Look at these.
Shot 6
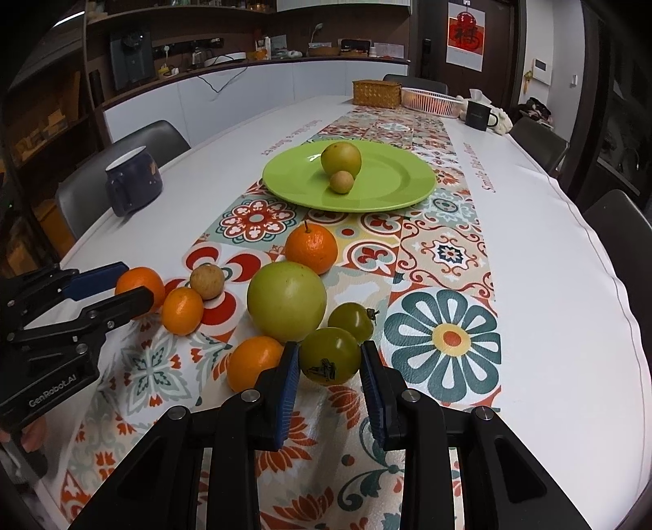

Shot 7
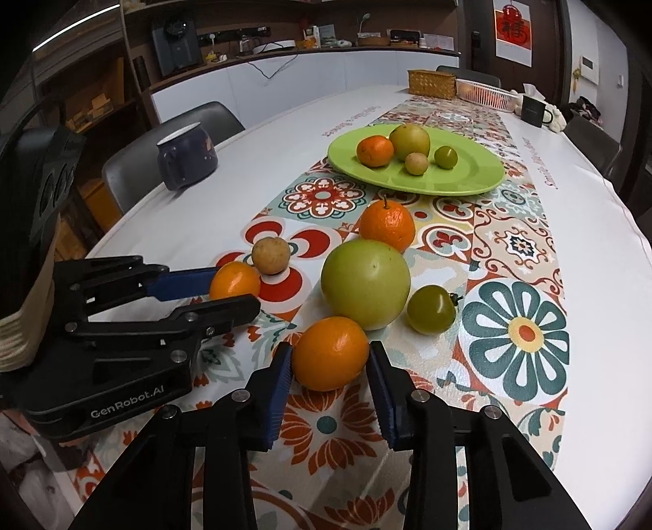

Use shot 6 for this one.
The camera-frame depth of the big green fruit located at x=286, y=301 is 13 centimeters.
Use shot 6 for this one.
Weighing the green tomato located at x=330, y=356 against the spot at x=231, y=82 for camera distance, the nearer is the green tomato located at x=330, y=356.
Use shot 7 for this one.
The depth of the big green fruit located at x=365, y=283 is 12 centimeters.
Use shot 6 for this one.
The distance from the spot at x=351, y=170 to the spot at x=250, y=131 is 42 centimeters.
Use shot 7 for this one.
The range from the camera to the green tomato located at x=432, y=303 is 13 centimeters.
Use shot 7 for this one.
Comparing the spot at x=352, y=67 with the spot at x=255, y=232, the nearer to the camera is the spot at x=255, y=232.
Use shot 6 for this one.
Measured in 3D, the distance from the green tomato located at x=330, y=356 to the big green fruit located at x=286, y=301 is 4 centimeters.
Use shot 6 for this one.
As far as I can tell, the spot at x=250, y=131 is 53 centimeters from the camera.
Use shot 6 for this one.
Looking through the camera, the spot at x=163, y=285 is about 16 centimeters away.
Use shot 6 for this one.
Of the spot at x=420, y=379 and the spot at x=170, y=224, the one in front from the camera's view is the spot at x=420, y=379.
